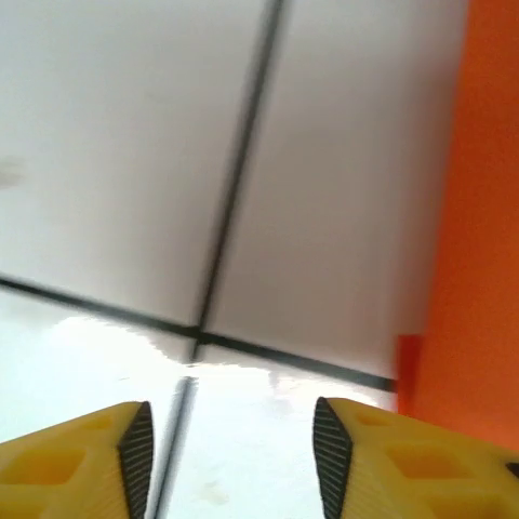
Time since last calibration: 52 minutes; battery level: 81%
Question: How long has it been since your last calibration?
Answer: 52 minutes

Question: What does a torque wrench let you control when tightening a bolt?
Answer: How much torque is applied

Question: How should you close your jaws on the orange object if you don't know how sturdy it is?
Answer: Slowly, with light force

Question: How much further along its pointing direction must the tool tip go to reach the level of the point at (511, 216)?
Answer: Around 3.3 cm.

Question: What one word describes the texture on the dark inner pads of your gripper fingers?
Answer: Ridged

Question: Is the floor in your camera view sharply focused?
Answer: No, the floor looks blurry, and glare washes out part of it.

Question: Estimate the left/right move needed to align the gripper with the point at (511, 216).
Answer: 7.0 cm right.

